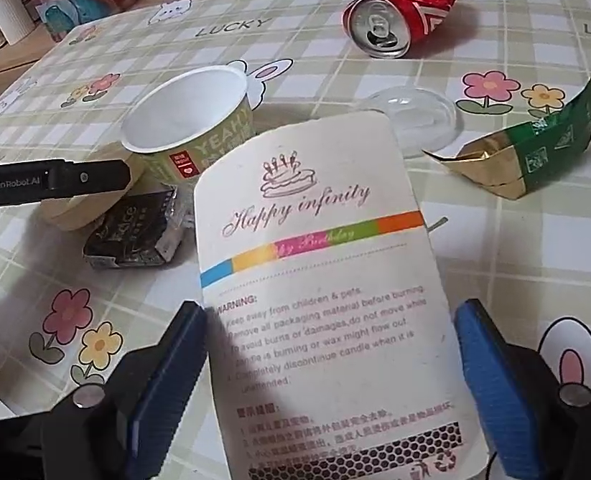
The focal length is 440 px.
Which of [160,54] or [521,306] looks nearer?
[521,306]

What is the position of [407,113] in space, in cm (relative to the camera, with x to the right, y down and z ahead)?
(7.0, -8.0, 26.5)

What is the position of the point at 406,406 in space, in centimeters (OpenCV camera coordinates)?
(2.7, 4.2, 10.2)

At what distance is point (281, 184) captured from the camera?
0.119 m

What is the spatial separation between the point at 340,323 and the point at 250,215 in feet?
0.124

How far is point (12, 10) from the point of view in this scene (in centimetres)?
96.2

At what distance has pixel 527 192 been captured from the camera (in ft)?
0.685

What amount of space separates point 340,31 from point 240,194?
316 millimetres

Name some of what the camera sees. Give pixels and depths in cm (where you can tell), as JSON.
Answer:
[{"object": "clear plastic lid", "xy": [419, 112]}, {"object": "black wrapper", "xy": [135, 230], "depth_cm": 25.1}, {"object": "green-gold wrapper", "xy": [526, 158], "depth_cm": 19.0}]

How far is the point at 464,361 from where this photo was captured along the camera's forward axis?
0.104 metres

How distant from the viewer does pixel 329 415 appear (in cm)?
10.2

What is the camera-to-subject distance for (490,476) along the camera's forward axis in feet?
0.452

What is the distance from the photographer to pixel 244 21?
17.80 inches

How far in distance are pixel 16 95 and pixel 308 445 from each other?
0.680m

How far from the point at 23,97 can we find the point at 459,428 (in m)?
0.668

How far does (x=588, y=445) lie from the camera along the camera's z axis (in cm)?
5.6

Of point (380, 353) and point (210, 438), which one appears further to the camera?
point (210, 438)

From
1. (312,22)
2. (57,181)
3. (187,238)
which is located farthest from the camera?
(312,22)
